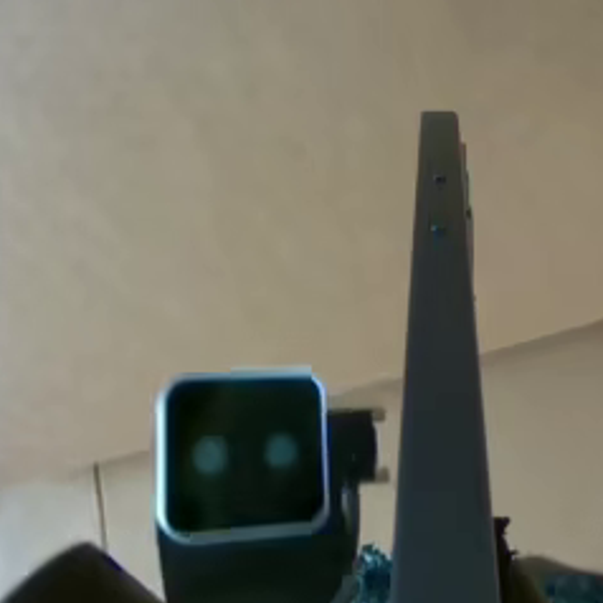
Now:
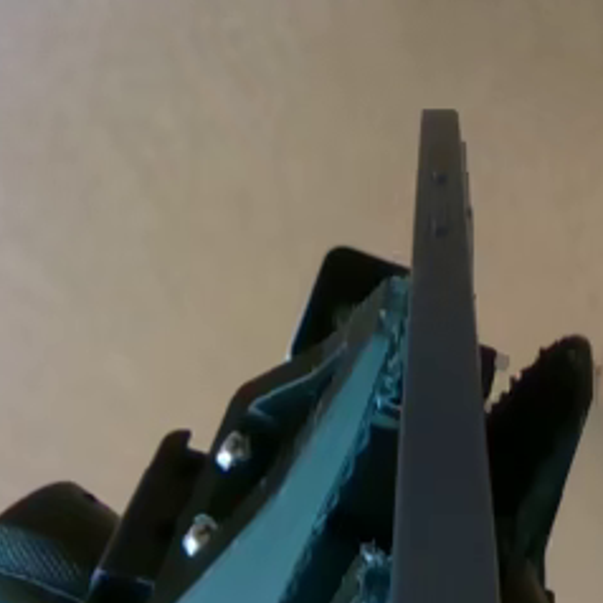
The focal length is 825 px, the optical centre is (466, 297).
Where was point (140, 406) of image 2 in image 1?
[189, 342]
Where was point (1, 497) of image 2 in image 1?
[57, 422]
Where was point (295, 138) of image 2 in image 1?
[348, 95]
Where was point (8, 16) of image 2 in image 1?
out of view
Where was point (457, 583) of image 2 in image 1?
on the gripper
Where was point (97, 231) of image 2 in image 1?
[155, 182]
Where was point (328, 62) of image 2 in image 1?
[384, 23]
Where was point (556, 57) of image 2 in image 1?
out of view
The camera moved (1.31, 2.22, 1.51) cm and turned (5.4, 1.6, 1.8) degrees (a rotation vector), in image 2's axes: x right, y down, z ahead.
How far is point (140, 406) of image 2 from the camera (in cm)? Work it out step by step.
In image 1: (189, 342)
Lens distortion: small
Corrected for the turn = (189, 342) rotated by (-5.4, -1.6, -1.8) degrees = (163, 431)
Disparity in y = 431 - 406 = 25 px
Pixels from centre = 431 - 297 = 134 px
Depth = (focal length * move down - pixels from centre * move ahead) / disparity = (825 * 2.22 - 134 * 1.51) / 25 = (1831.5 - 202.34) / 25 = 1629.16 / 25 = 65.2 cm
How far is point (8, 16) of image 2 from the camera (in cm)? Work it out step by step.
In image 1: out of view, so can't triangulate
Estimated depth ~ 35.9 cm
